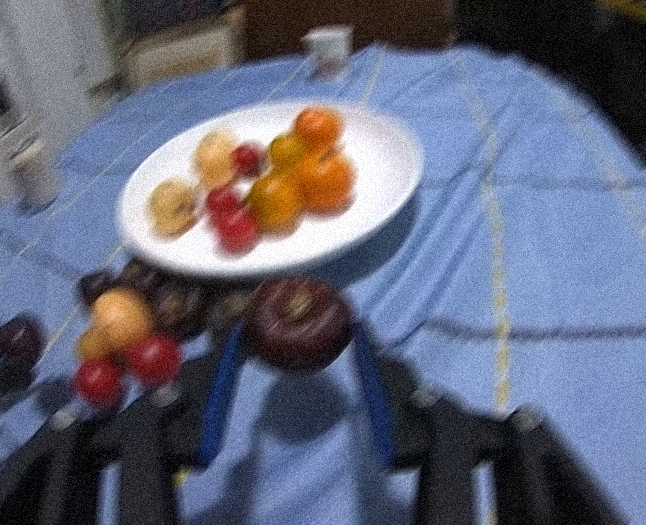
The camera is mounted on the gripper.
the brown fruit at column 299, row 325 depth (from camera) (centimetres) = 12.2
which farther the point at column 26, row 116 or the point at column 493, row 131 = point at column 26, row 116
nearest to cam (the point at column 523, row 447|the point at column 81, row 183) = point at column 523, row 447
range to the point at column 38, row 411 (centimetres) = 16.1
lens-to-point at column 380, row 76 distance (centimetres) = 52.4
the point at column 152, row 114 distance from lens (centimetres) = 52.6
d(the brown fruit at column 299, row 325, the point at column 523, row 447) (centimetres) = 8.4
